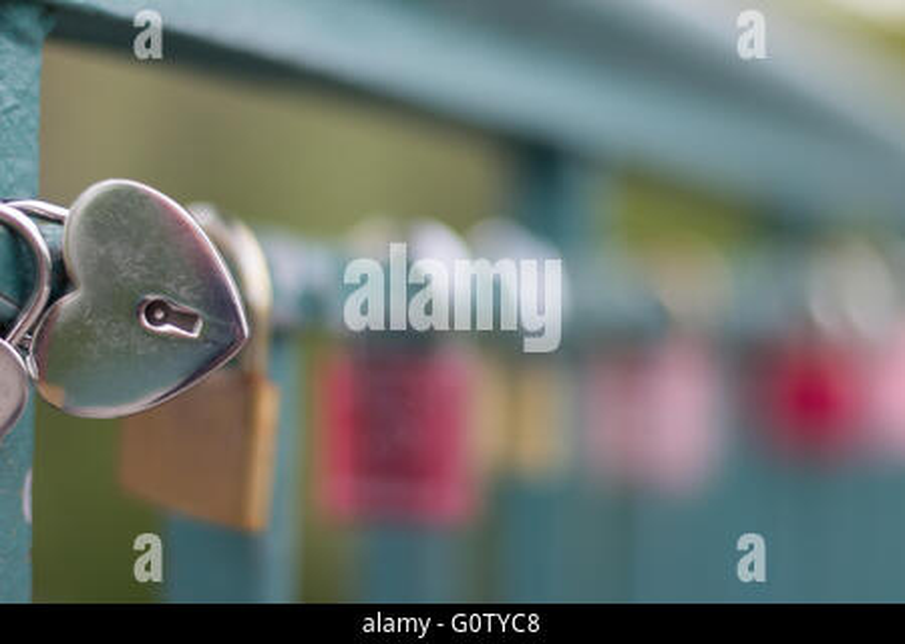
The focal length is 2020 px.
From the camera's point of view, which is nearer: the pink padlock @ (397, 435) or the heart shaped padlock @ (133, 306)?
The heart shaped padlock
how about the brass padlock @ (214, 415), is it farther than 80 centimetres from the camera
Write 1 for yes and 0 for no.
0
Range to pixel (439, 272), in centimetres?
48.2 centimetres
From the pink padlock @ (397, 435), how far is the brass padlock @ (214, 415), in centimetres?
15.1 centimetres
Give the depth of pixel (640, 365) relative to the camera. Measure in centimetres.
75.9 centimetres
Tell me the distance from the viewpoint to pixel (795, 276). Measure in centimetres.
76.2 centimetres
